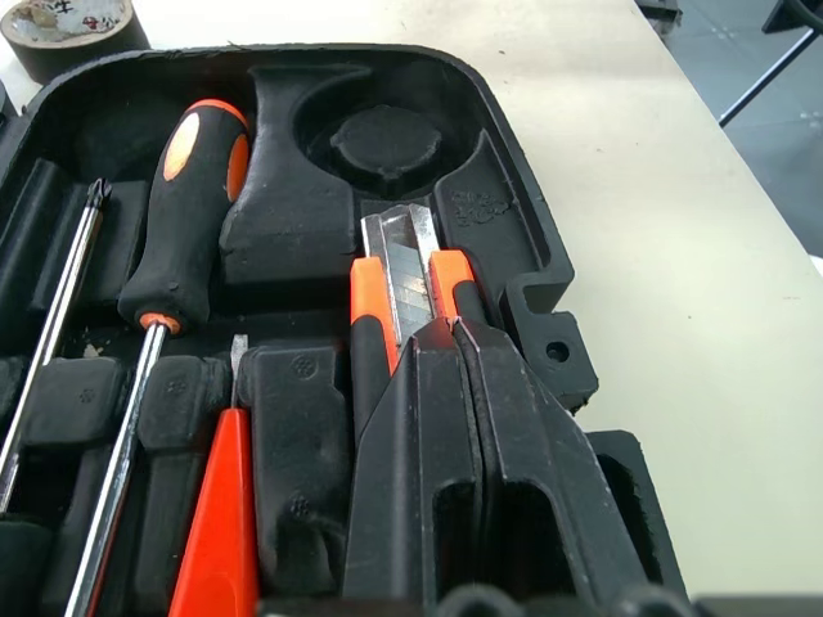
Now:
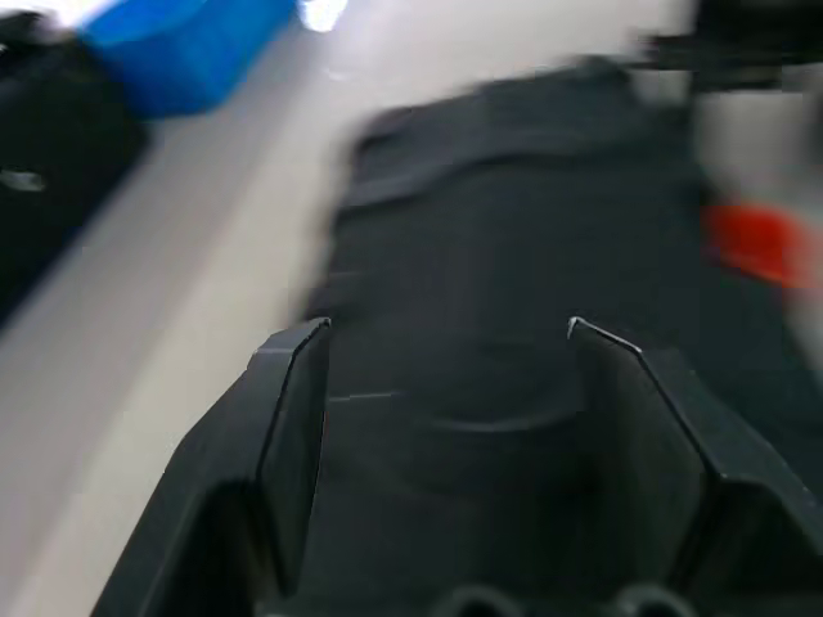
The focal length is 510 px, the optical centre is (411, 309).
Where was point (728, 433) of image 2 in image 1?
on the gripper
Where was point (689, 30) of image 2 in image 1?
out of view
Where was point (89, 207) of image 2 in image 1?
out of view
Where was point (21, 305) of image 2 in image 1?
out of view
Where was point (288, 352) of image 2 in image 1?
on the gripper
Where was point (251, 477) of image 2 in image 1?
on the gripper
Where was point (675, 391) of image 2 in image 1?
on the gripper
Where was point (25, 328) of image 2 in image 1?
out of view
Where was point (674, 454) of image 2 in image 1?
on the gripper
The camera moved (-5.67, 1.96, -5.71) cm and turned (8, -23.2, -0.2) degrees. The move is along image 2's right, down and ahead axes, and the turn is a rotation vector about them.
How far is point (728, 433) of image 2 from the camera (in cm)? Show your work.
In image 1: it moves with the camera, so can't triangulate
Depth by eye ≈ 6.5 cm
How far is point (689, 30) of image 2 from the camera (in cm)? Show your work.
In image 1: out of view, so can't triangulate
Depth by eye ≈ 21.5 cm
